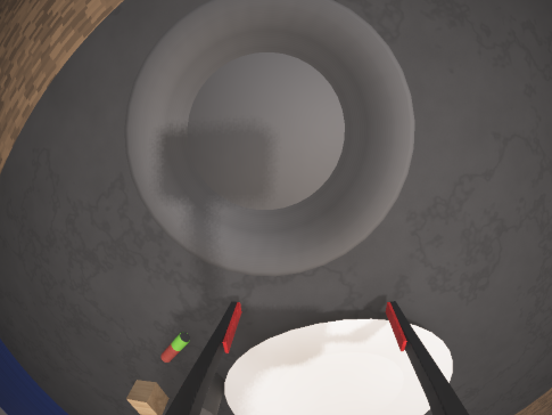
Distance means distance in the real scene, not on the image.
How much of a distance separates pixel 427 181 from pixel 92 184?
24.1cm

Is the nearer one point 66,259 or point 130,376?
point 66,259

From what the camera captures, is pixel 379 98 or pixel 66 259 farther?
pixel 66 259

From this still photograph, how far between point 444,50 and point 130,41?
0.691 ft

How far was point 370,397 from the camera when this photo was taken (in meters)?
0.21

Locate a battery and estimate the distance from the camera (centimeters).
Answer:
[175, 347], 20.0 centimeters

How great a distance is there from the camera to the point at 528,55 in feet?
0.38

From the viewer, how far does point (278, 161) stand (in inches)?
6.15

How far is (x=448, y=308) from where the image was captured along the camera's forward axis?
0.583ft

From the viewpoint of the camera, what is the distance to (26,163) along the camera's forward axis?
18.2 cm

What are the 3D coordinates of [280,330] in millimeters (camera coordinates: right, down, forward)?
(2, 95, 195)

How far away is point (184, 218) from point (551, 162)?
0.924 ft

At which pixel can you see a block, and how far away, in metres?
(148,398), 0.214 metres

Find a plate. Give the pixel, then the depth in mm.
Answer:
(331, 383), 205 mm

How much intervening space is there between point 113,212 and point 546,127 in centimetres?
34.6

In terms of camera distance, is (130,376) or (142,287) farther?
(130,376)

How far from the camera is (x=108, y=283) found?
0.664 ft

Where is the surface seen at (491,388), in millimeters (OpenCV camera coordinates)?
(262, 232, 208)

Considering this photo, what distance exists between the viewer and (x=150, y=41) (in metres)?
0.15

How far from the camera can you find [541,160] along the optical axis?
136mm
